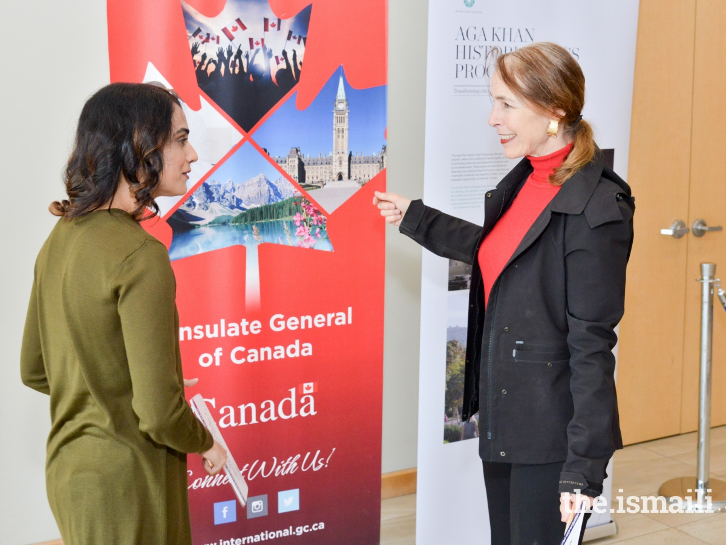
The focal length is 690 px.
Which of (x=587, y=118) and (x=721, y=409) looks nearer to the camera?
(x=587, y=118)

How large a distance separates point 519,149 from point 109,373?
1068 mm

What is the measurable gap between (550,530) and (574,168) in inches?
34.1

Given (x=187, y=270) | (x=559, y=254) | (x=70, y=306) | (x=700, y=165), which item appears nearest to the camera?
(x=70, y=306)

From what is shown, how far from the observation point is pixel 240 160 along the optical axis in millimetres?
2226

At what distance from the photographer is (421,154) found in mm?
3094

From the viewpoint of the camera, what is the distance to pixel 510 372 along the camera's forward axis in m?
1.66

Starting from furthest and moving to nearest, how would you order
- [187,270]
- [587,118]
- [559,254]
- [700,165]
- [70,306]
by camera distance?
[700,165], [587,118], [187,270], [559,254], [70,306]

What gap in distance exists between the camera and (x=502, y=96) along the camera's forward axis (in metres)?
1.69

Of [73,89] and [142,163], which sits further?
[73,89]

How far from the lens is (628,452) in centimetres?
380

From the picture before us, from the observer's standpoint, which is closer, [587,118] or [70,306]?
[70,306]

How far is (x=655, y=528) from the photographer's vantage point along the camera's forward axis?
117 inches

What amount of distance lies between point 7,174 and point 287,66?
1.03 meters

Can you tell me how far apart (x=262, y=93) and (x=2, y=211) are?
0.99 m

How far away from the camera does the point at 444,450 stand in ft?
8.07

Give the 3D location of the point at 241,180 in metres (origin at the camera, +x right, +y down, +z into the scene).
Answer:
(-0.40, -0.30, 2.24)

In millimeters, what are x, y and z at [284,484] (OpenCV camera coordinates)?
(-280, 749, 2443)

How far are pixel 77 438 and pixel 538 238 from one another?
1069mm

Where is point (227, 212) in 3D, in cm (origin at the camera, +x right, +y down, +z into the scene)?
(-44, -19, 223)

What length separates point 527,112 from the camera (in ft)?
5.41

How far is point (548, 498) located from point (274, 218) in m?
1.22

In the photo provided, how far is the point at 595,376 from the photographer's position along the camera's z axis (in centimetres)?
148
